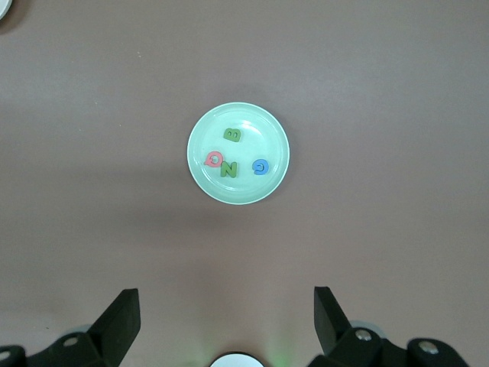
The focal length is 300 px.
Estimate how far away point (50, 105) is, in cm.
59.5
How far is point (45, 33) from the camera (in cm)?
56.8
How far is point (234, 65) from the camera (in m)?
0.563
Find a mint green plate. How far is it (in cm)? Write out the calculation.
Position in the image: (238, 153)
Edges: (187, 153), (289, 153)
Size in pixels = 289 - 187 = 102 px
Actual size ≈ 19.7 cm
Distance = focal length × actual size / size in pixels = 300 × 19.7 / 102 = 57.9 cm
